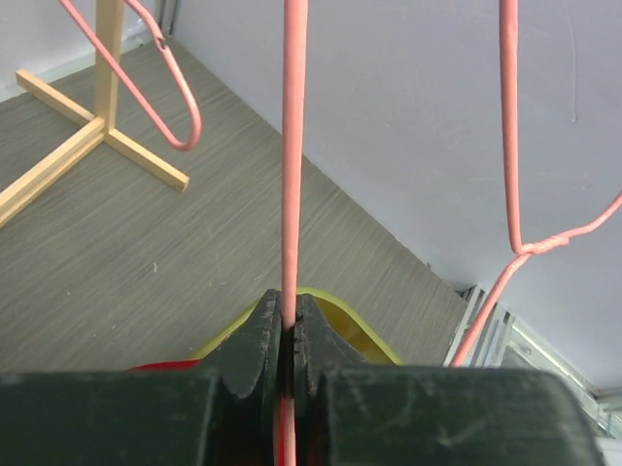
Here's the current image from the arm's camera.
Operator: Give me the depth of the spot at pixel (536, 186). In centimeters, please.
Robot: The spot at pixel (536, 186) sits 59.7 centimeters from the camera.
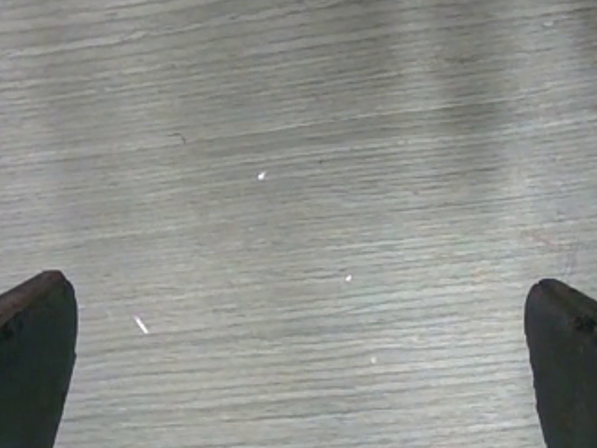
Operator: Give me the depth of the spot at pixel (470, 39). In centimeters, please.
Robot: The spot at pixel (470, 39) sits 24.9 centimeters from the camera.
